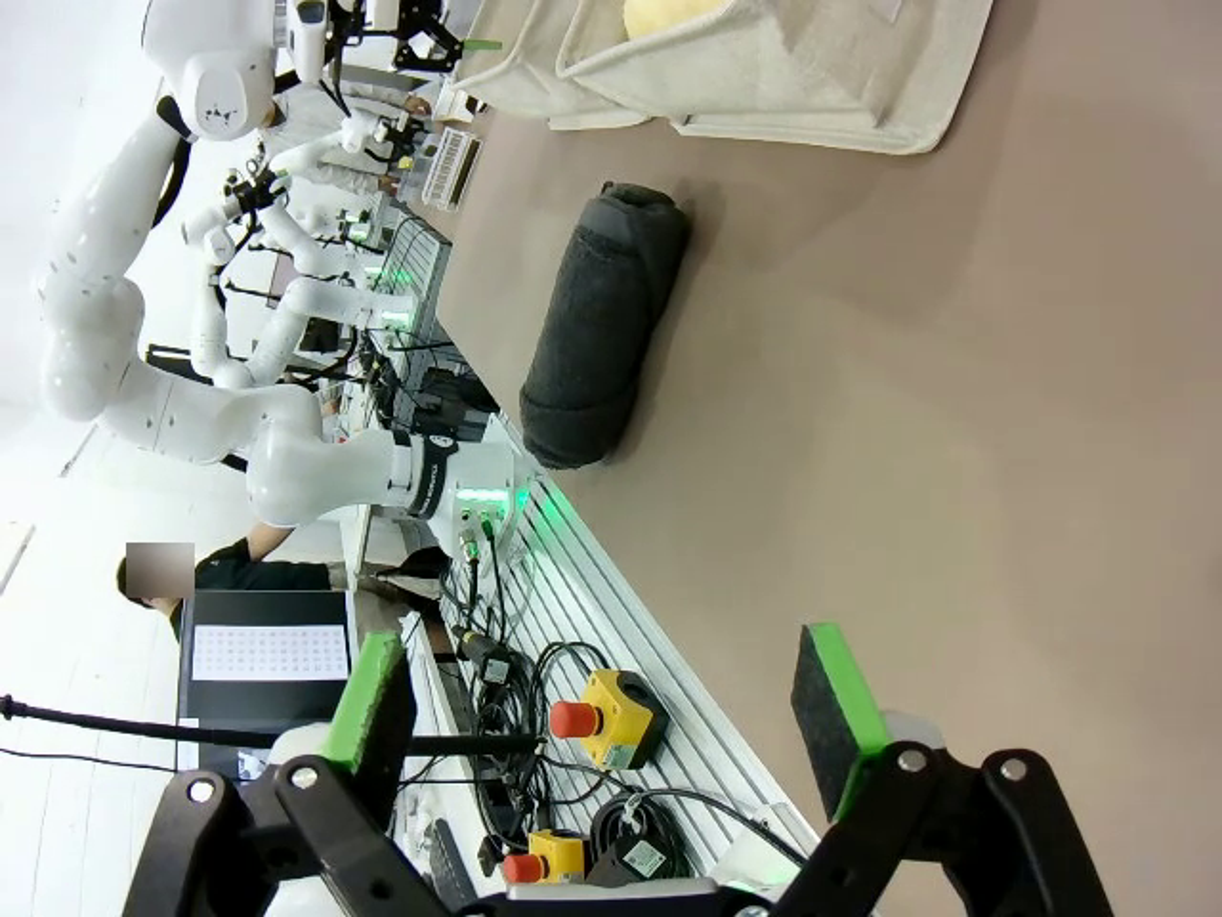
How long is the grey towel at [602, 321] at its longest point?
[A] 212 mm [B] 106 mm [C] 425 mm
A
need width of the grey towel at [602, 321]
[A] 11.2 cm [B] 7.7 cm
B
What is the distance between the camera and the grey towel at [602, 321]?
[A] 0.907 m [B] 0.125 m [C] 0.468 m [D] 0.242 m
C
